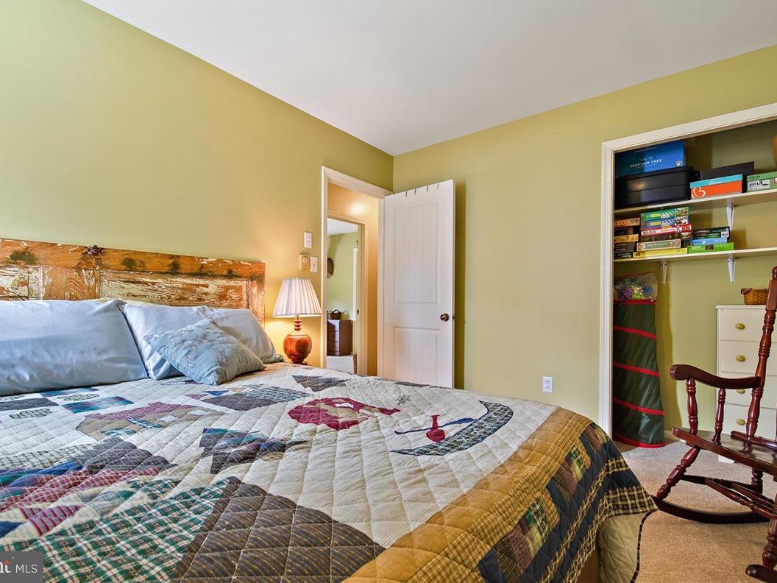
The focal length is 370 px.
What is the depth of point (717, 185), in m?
2.54
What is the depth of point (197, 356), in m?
1.65
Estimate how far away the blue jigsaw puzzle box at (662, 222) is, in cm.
277.0
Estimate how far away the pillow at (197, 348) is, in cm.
171.6
